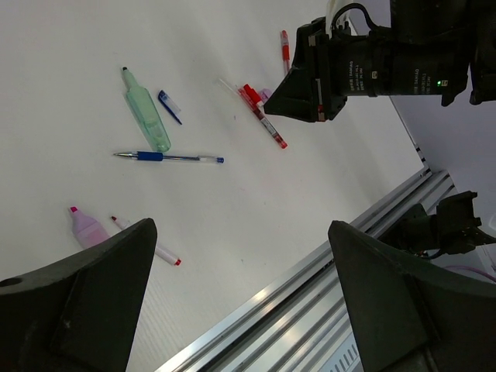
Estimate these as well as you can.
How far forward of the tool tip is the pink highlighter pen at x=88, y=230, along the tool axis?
7.6 cm
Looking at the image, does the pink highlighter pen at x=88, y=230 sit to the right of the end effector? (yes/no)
no
